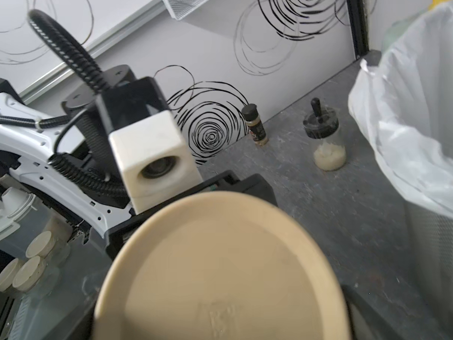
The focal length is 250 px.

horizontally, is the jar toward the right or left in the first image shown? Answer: Right
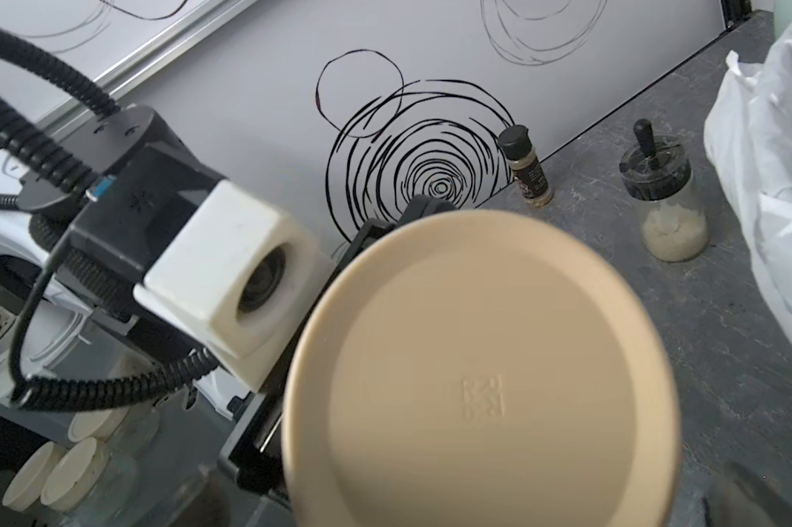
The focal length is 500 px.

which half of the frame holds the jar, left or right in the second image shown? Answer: Right
